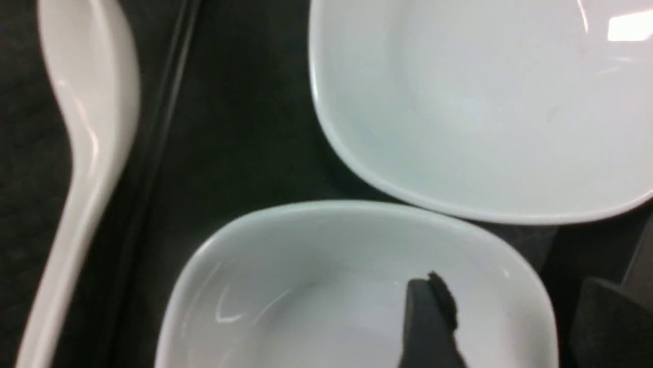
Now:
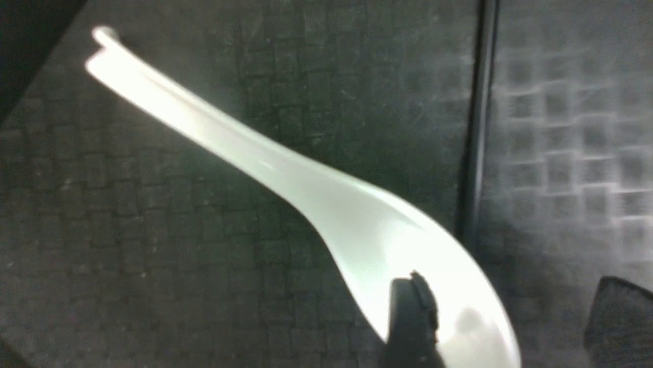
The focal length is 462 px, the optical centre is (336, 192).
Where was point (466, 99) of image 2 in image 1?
out of view
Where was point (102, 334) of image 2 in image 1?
out of view
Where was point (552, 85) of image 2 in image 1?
out of view
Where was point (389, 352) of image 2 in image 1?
on the gripper
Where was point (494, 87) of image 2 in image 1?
out of view
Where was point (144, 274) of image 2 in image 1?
out of view
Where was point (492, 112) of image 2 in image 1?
out of view
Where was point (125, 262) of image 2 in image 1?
out of view
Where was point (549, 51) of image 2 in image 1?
out of view
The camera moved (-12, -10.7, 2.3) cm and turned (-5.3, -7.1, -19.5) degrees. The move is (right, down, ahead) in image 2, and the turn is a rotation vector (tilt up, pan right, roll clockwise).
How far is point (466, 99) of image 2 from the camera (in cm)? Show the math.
In image 1: out of view, so can't triangulate
Depth ≈ 15.1 cm
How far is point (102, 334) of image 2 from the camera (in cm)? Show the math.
In image 1: out of view, so can't triangulate
Depth ≈ 18.1 cm
